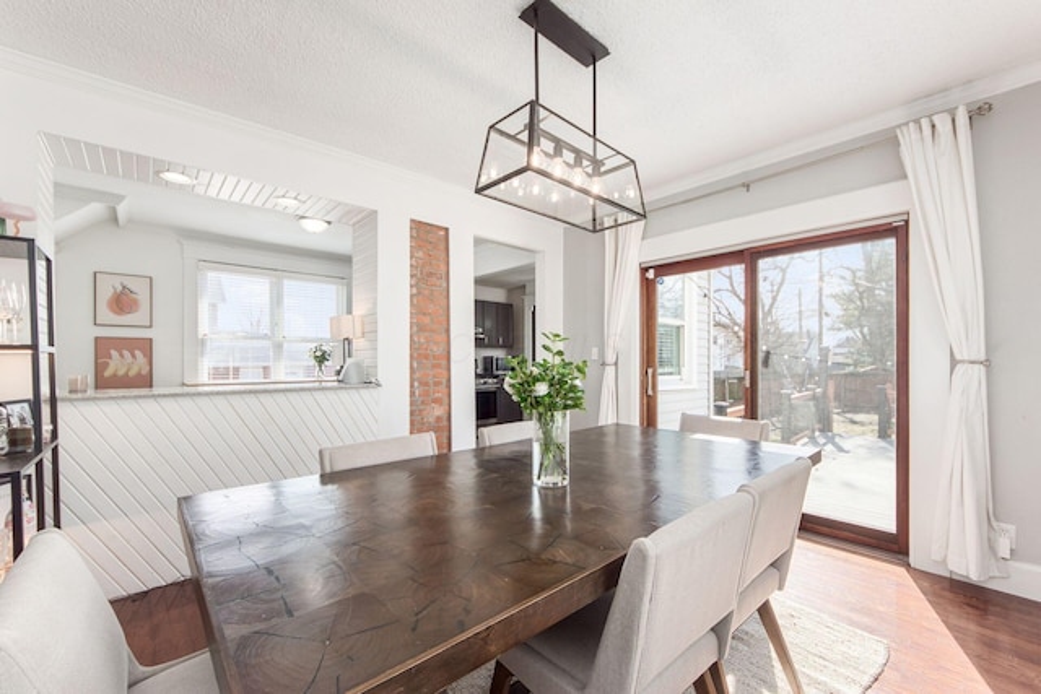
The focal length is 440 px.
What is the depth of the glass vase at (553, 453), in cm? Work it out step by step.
Edge pixels: (551, 412), (550, 487)
True size ≈ 26.9 cm
Size in the image = √((551 − 550)² + (487 − 412)²) = 75 px
Distance = focal length × true size ÷ size in the image = 440 × 26.9 ÷ 75 = 157.8 cm
